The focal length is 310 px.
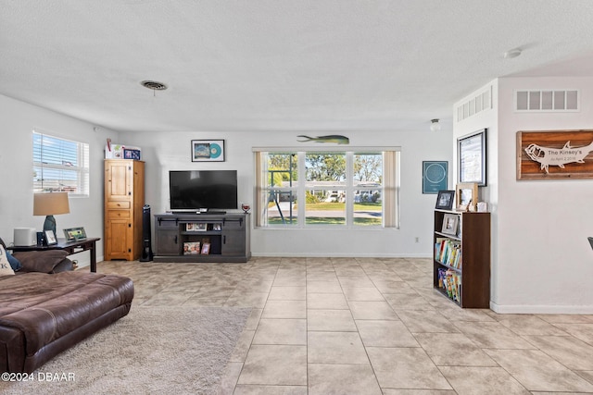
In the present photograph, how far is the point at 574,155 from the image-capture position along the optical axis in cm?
314

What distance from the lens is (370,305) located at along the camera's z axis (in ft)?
11.2

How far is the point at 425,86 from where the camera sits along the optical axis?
11.3 ft

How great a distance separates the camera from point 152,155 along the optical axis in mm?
6090

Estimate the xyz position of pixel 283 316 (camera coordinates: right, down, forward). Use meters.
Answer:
(-0.13, 1.20, 3.09)

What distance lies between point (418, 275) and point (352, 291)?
1.42 metres

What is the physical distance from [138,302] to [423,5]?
387 centimetres

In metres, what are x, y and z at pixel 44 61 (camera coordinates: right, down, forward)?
(-2.27, -1.23, 2.77)

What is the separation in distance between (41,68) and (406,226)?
5805mm

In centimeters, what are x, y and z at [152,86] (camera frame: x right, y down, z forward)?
(-160, -124, 342)

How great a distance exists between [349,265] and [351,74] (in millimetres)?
3357

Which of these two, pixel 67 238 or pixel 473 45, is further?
pixel 67 238

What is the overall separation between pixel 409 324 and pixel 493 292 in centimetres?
112

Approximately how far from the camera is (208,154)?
6055 mm

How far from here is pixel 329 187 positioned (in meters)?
6.15

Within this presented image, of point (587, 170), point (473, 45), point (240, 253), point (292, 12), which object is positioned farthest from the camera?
point (240, 253)

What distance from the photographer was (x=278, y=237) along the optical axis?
6082 mm

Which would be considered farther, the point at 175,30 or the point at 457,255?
the point at 457,255

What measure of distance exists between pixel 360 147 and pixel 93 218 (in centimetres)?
505

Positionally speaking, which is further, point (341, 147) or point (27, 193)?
point (341, 147)

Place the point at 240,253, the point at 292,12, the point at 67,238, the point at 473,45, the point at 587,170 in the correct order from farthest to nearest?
the point at 240,253
the point at 67,238
the point at 587,170
the point at 473,45
the point at 292,12

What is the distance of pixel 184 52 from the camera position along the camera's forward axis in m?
2.59

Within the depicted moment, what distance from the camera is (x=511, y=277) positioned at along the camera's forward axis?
3209 millimetres
